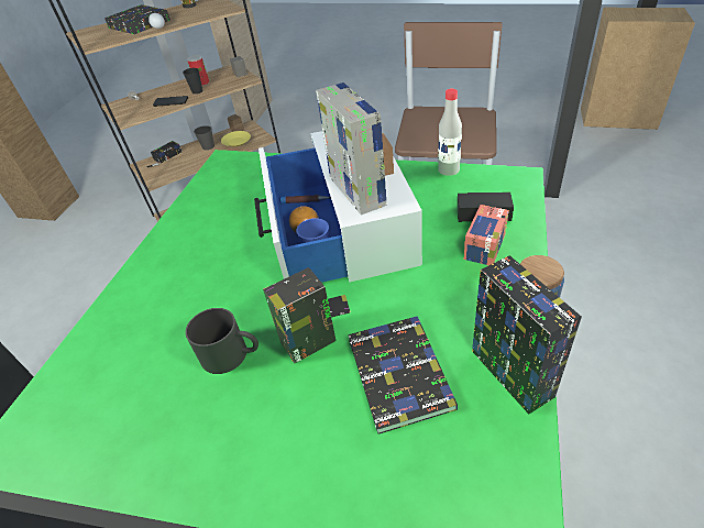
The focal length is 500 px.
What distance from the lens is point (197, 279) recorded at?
1182 millimetres

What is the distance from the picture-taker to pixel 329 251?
3.505 feet

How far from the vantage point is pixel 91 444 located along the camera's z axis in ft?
2.979

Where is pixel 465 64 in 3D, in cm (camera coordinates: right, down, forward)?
(51.4, -90.1, 223.5)

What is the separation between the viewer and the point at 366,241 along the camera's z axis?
1055mm

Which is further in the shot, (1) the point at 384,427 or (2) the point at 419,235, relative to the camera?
(2) the point at 419,235

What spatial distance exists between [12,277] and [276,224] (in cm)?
206.9

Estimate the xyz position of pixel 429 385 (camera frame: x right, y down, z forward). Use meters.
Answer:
(0.139, 0.217, 0.893)

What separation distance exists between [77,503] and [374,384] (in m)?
0.507

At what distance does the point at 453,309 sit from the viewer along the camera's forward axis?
1035mm

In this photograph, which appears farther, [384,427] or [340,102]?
[340,102]

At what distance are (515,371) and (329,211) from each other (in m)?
0.657

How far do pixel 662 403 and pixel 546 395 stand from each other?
1162 mm

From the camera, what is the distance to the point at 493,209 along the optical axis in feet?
3.751

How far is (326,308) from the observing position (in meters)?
0.937

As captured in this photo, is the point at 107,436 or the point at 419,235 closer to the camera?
the point at 107,436

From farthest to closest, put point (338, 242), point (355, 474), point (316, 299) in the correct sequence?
point (338, 242), point (316, 299), point (355, 474)

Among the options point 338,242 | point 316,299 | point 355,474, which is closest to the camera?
point 355,474

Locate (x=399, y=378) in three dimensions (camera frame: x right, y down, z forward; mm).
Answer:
(87, 208, 910)

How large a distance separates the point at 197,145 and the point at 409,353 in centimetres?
206.0

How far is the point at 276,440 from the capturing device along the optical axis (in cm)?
87.1

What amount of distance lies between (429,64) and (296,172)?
1.242 meters

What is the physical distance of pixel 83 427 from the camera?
936mm
